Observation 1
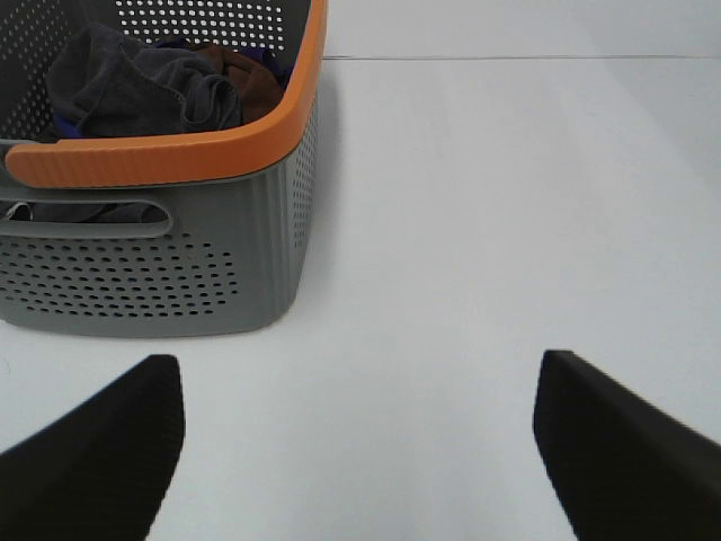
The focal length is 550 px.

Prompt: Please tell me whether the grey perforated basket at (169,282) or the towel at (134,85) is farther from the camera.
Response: The towel

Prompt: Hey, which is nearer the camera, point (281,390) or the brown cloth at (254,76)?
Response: Point (281,390)

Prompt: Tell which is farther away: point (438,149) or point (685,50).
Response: Point (685,50)

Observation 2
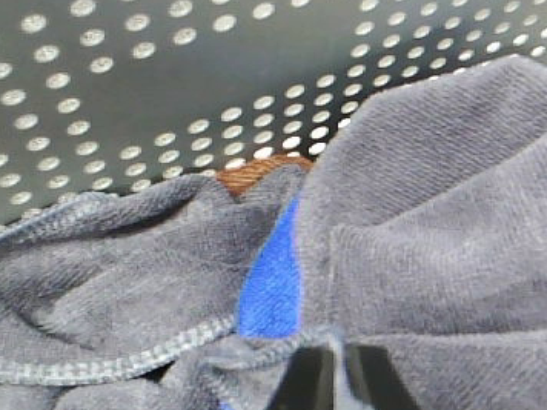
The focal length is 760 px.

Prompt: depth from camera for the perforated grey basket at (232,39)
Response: 191 mm

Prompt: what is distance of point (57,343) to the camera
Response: 212 mm

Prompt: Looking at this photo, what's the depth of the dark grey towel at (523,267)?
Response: 168 mm

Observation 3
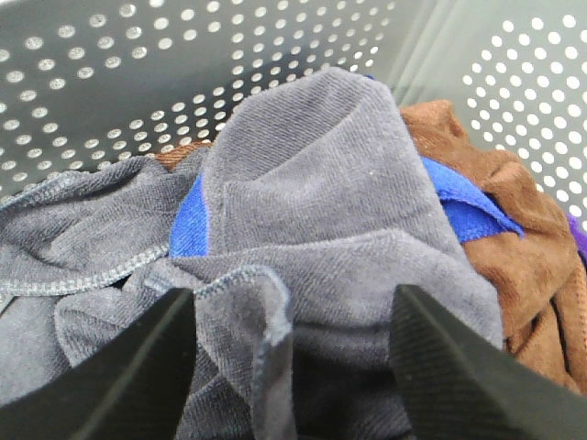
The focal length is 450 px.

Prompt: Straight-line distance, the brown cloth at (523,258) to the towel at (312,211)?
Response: 96 mm

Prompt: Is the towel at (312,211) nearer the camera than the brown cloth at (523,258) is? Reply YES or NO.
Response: YES

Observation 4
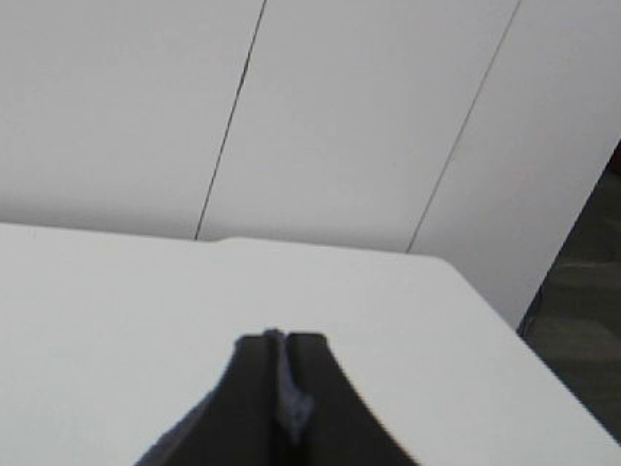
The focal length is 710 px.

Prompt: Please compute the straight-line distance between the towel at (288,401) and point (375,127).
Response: 1035 mm

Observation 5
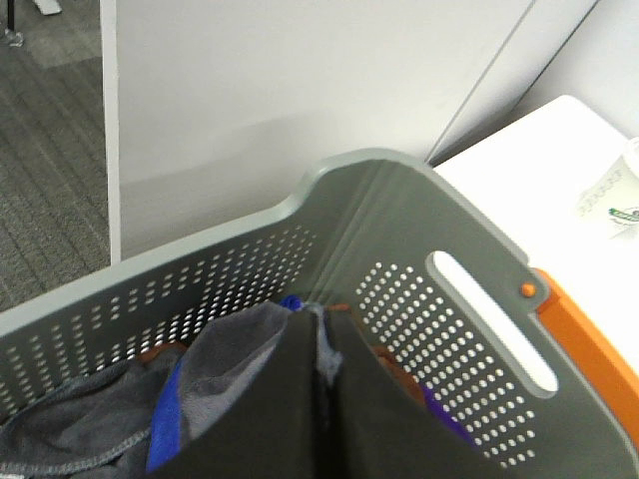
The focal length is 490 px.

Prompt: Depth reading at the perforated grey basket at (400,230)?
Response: 362 mm

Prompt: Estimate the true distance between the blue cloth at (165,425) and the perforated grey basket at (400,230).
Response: 202 mm

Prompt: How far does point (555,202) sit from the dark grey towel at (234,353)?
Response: 531 mm

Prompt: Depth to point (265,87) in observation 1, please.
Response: 494 mm

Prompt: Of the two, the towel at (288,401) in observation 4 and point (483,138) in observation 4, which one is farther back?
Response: Point (483,138) in observation 4

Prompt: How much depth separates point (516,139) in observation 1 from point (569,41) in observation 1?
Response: 156 mm

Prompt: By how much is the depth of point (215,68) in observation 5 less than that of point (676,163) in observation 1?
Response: 263 mm

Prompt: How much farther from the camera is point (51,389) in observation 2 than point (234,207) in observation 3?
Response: 35 mm

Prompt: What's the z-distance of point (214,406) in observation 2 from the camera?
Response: 199 mm

